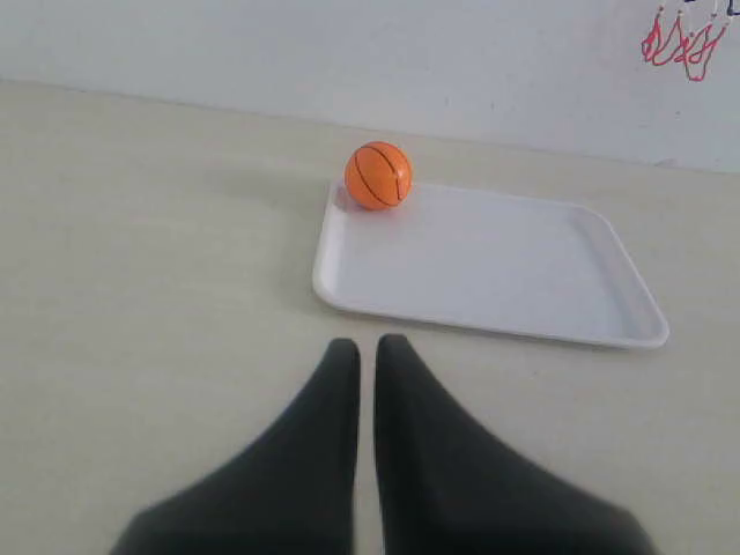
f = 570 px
Forward distance along the approach axis, fingertips to the white tray located at (508, 301)? [centimetres] No need to be exact. It may not be in the frame, in which case answer "n/a".
=> 29 cm along the approach axis.
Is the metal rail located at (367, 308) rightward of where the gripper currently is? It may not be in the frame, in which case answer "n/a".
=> n/a
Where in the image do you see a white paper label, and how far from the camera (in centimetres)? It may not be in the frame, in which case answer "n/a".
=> n/a
